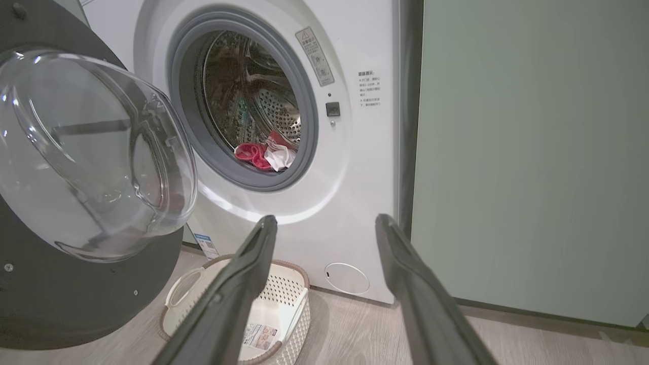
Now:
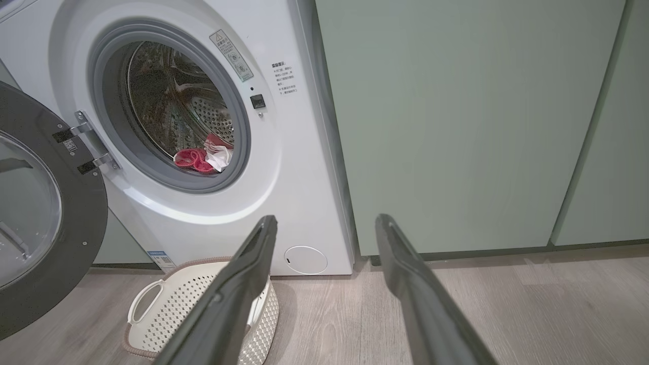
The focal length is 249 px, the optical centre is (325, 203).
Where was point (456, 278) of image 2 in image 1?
[513, 336]
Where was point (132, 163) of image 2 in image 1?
[194, 148]
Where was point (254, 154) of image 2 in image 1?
[317, 161]
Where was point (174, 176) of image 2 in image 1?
[231, 167]
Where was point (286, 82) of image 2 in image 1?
[370, 94]
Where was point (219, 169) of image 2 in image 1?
[276, 168]
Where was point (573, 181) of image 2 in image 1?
out of view
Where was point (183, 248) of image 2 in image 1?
[229, 239]
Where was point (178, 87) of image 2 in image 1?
[249, 77]
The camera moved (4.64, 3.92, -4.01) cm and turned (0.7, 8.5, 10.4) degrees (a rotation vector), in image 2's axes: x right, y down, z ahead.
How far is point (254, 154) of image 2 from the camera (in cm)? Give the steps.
In image 1: (317, 161)
Lens distortion: small
Corrected for the turn = (317, 161) rotated by (-0.7, -8.5, -10.4) degrees = (272, 169)
Parallax in x = 272 - 254 = 18 px
Pixels from centre = 272 - 325 = -53 px
Depth = (focal length · move right - pixels from centre · move ahead) / parallax = (249 · 4.64 - (-53) · (-4.01)) / 18 = (1155.36 - 212.53) / 18 = 942.83 / 18 = 52.4 cm
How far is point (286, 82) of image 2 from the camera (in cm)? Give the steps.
In image 1: (370, 94)
Lens distortion: small
Corrected for the turn = (370, 94) rotated by (-0.7, -8.5, -10.4) degrees = (313, 96)
Parallax in x = 313 - 286 = 27 px
Pixels from centre = 313 - 325 = -12 px
Depth = (focal length · move right - pixels from centre · move ahead) / parallax = (249 · 4.64 - (-12) · (-4.01)) / 27 = (1155.36 - 48.12) / 27 = 1107.24 / 27 = 41.0 cm
